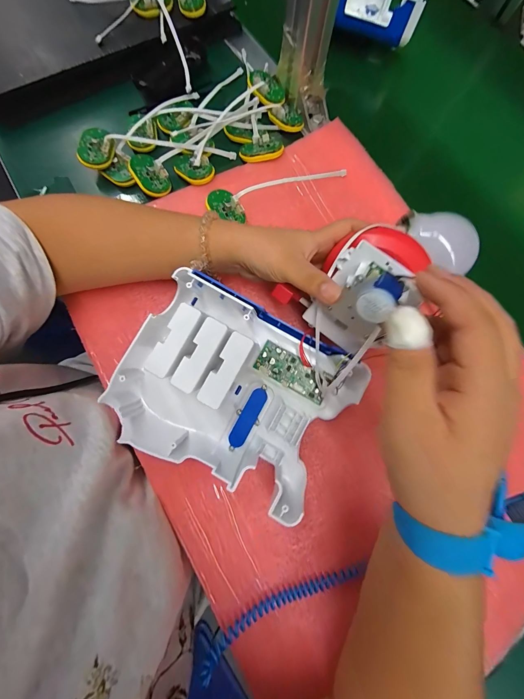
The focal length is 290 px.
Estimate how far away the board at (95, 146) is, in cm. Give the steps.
Opposite edges: (95, 127), (95, 170)
Actual size ~ 5.0 cm
Size in pixels = 170 - 127 = 43 px
Depth = focal length * actual size / size in pixels = 290 * 5.0 / 43 = 33.7 cm
